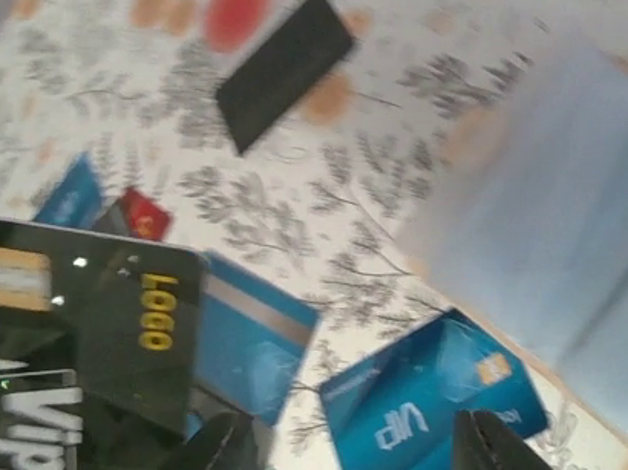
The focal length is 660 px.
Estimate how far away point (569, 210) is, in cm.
22.8
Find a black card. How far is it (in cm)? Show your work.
Location: (307, 45)
Opposite edges: (227, 124), (336, 15)
Size in the image = √((336 - 227)² + (124 - 15)²) = 154 px
Physical size ≈ 8.2 cm
Depth = focal length · physical size / size in the image = 660 · 8.2 / 154 = 35.1 cm
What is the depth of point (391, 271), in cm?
27.0
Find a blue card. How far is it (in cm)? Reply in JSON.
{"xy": [448, 371], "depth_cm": 24.3}
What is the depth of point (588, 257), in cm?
21.7
